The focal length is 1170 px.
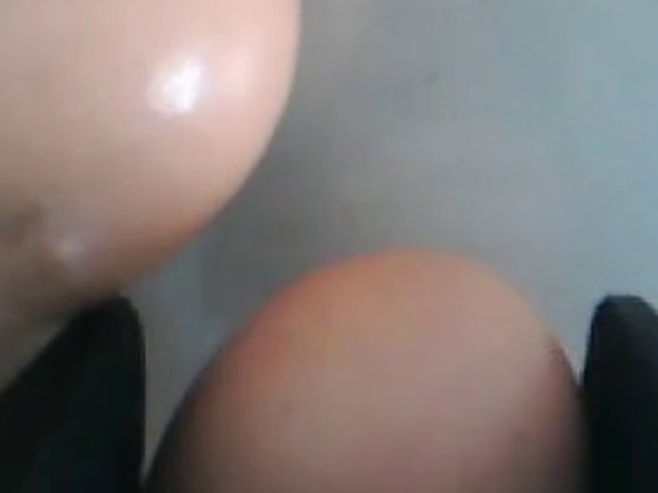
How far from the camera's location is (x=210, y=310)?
14.8cm

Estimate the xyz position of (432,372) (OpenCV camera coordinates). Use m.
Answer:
(0.009, 0.011, 0.106)

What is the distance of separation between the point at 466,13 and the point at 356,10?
1.2 centimetres

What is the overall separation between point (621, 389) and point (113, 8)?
0.056m

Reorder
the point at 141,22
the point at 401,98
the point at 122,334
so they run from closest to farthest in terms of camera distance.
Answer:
the point at 141,22
the point at 122,334
the point at 401,98

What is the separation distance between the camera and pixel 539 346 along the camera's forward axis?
0.370 feet

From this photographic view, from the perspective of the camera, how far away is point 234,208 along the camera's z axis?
14.2 centimetres

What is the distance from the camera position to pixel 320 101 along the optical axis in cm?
13.5

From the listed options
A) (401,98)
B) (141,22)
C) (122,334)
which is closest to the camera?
(141,22)

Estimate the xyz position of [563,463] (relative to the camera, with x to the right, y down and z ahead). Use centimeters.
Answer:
(2.1, 1.9, 10.7)

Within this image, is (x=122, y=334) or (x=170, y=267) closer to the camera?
(x=122, y=334)

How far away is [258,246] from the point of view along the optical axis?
14.3cm

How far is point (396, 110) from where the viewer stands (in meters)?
0.133

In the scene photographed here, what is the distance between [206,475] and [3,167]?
0.106 feet

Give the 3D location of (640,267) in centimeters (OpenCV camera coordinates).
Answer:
(3.5, 0.2, 13.3)

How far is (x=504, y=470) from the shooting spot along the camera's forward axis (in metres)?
0.103

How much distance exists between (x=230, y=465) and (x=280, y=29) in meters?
0.037

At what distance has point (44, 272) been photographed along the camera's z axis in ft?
0.314

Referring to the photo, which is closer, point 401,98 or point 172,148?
point 172,148

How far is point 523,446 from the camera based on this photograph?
0.105m

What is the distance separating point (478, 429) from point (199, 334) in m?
0.054

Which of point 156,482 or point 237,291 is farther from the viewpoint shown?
point 237,291
